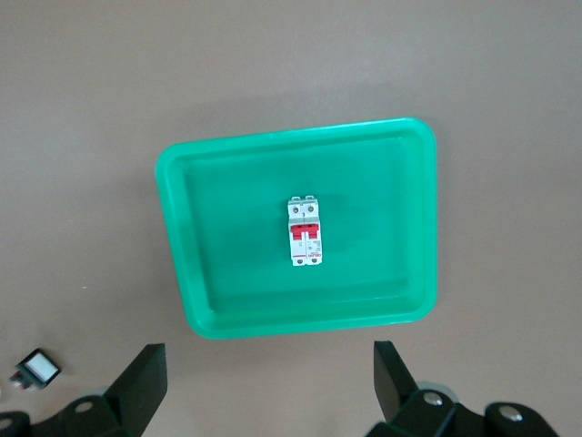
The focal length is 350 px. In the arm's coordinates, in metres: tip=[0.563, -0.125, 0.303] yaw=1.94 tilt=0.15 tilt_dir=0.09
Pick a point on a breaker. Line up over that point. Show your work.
Breaker: at (304, 209)
Spot straight below the gripper: (290, 214)
Offset right in the image ≈ 0.016 m
Offset up in the image ≈ 0.005 m
Image right, in the arm's axes = (cos(yaw), sin(yaw)) = (cos(1.94), sin(1.94)) = (-0.361, 0.933)
Image up, in the arm's axes = (-sin(yaw), cos(yaw)) = (-0.933, -0.361)
Move = offset right * image right + offset up * image up = 0.016 * (-0.361, 0.933) + 0.005 * (-0.933, -0.361) = (-0.010, 0.013) m
New position = tip + move = (0.563, -0.125) + (-0.010, 0.013) = (0.553, -0.112) m
Length of the move = sqrt((-0.010)^2 + 0.013^2) = 0.016 m
Lined up before the move (within 0.02 m)? 0.016 < 0.02, so yes
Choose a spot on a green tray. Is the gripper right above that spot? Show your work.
Green tray: at (227, 188)
Spot straight below the gripper: (290, 214)
Offset right in the image ≈ -0.082 m
Offset up in the image ≈ 0.023 m
Image right, in the arm's axes = (cos(yaw), sin(yaw)) = (cos(1.94), sin(1.94)) = (-0.361, 0.933)
Image up, in the arm's axes = (-sin(yaw), cos(yaw)) = (-0.933, -0.361)
Move = offset right * image right + offset up * image up = -0.082 * (-0.361, 0.933) + 0.023 * (-0.933, -0.361) = (0.008, -0.085) m
New position = tip + move = (0.563, -0.125) + (0.008, -0.085) = (0.571, -0.210) m
Length of the move = sqrt(0.008^2 + (-0.085)^2) = 0.085 m
Lined up (within 0.02 m)? 0.085 >= 0.02, so no
